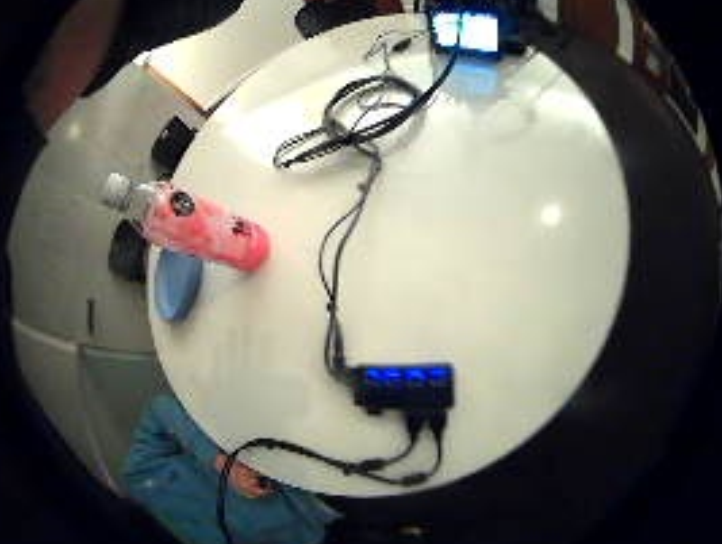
Prompt: How far does the spot at (187, 234) sit from the spot at (393, 193)? Use inches.
Response: 8.6

Prompt: Along the viewing direction, how far away is the spot at (342, 353)? Use inches.
Response: 7.4

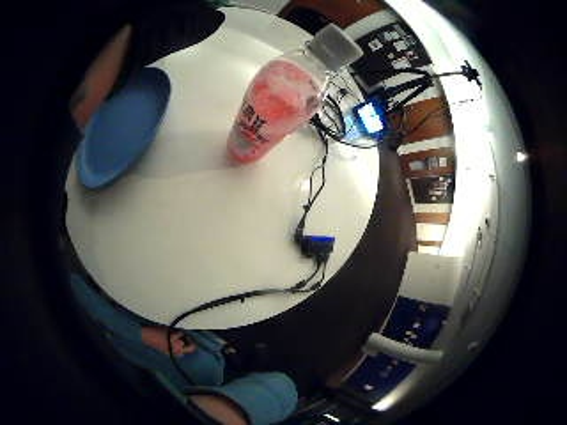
Prompt: How far does the spot at (364, 139) sit from the spot at (316, 209)? Use inches.
Response: 15.5

Prompt: Along the viewing direction, how far away is the spot at (316, 209)? Use inches.
Response: 12.0

